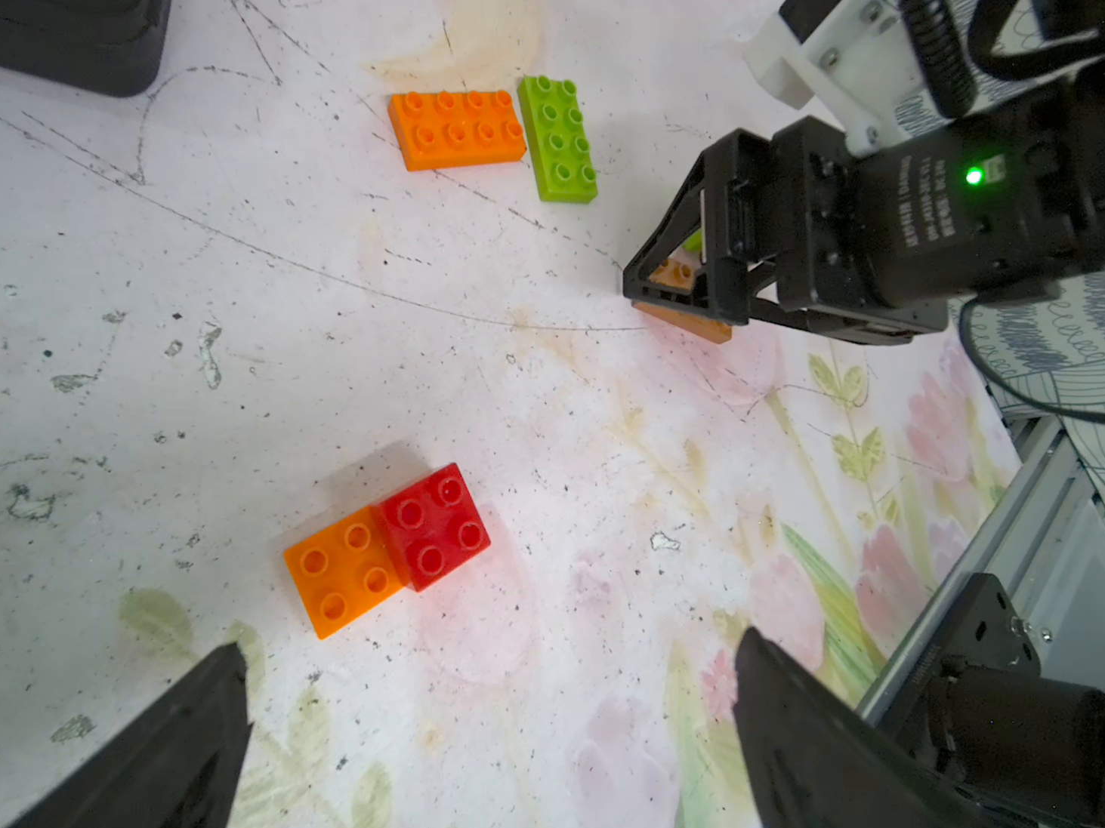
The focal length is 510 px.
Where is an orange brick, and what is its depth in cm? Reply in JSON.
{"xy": [452, 129], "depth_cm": 23.7}
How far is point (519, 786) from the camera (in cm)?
20.0
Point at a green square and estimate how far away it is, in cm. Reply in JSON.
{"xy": [547, 98], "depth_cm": 27.3}
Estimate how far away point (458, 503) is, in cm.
18.5
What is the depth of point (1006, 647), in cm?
33.3
